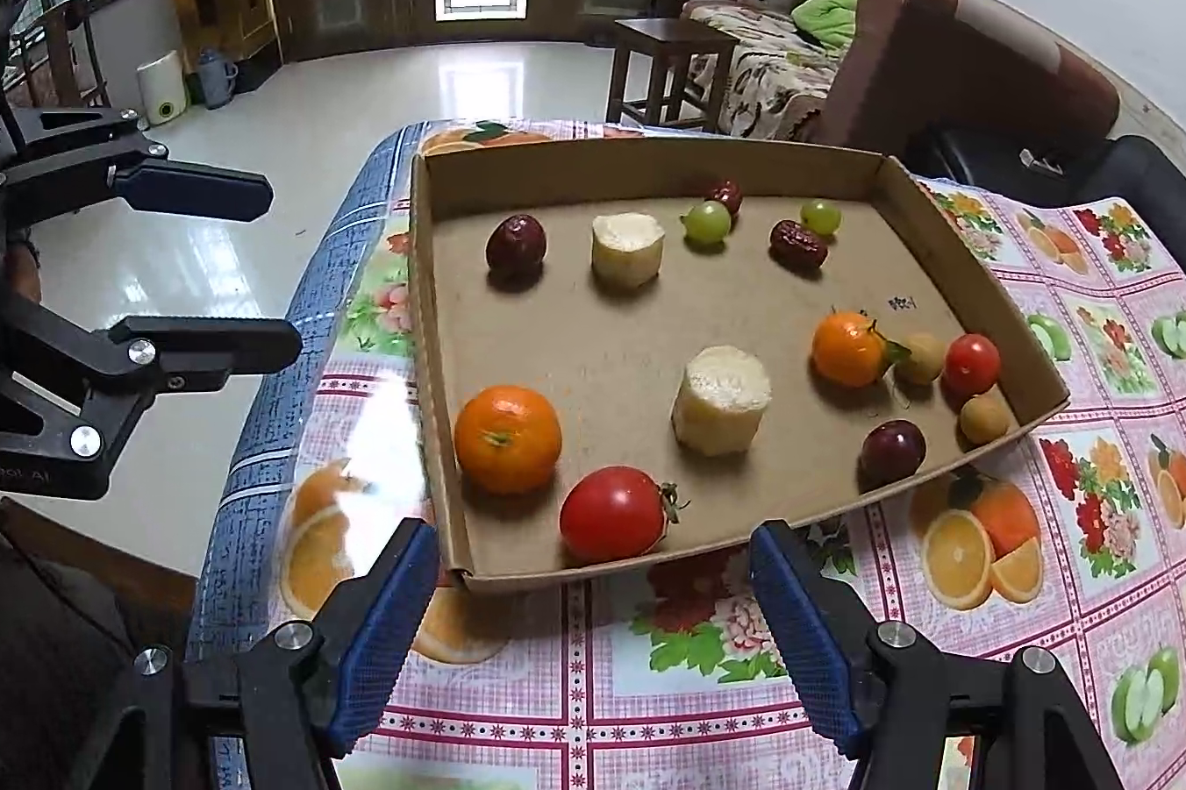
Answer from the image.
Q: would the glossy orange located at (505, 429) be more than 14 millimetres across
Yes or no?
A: Yes
